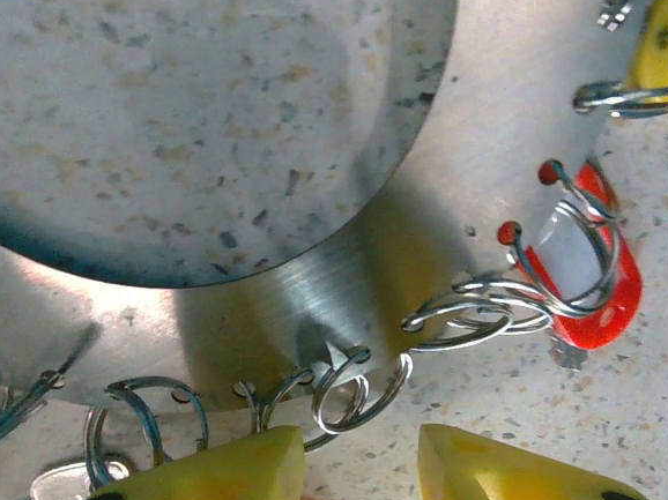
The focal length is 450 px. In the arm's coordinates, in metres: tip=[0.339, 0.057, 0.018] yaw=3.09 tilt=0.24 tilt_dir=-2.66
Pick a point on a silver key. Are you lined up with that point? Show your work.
Silver key: at (62, 486)
Spot straight below the gripper: (350, 422)
Gap right in the image: about -0.061 m
Gap up in the image: about -0.007 m
Image right, in the arm's axes = (cos(yaw), sin(yaw)) = (cos(3.09), sin(3.09)) = (-0.999, 0.052)
Image up, in the arm's axes = (-sin(yaw), cos(yaw)) = (-0.052, -0.999)
Move = gap right * image right + gap up * image up = -0.061 * (-0.999, 0.052) + (-0.007) * (-0.052, -0.999) = (0.061, 0.004) m
Goal = tip + move = (0.339, 0.057) + (0.061, 0.004) = (0.400, 0.061) m
Length of the move = sqrt(0.061^2 + 0.004^2) = 0.061 m
Lined up (within 0.02 m)? 0.061 >= 0.02, so no
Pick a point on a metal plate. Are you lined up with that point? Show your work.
Metal plate: at (502, 117)
Spot straight below the gripper: (350, 422)
Gap right in the image: about 0.029 m
Gap up in the image: about 0.064 m
Image right, in the arm's axes = (cos(yaw), sin(yaw)) = (cos(3.09), sin(3.09)) = (-0.999, 0.052)
Image up, in the arm's axes = (-sin(yaw), cos(yaw)) = (-0.052, -0.999)
Move = gap right * image right + gap up * image up = 0.029 * (-0.999, 0.052) + 0.064 * (-0.052, -0.999) = (-0.032, -0.062) m
Goal = tip + move = (0.339, 0.057) + (-0.032, -0.062) = (0.307, -0.005) m
Length of the move = sqrt((-0.032)^2 + (-0.062)^2) = 0.070 m
Lined up (within 0.02 m)? 0.070 >= 0.02, so no
